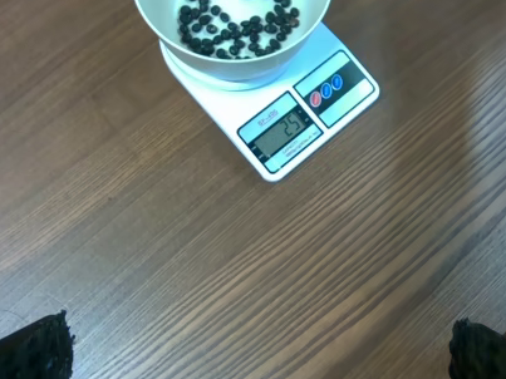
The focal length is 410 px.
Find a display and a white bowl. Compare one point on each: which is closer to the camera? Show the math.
Display: pixel (289, 126), depth: about 39.5 cm
White bowl: pixel (239, 69), depth: about 33.3 cm
Depths: 33.3 < 39.5
Closer to the camera: white bowl
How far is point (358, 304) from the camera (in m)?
0.384
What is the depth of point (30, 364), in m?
0.080
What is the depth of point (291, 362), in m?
0.371
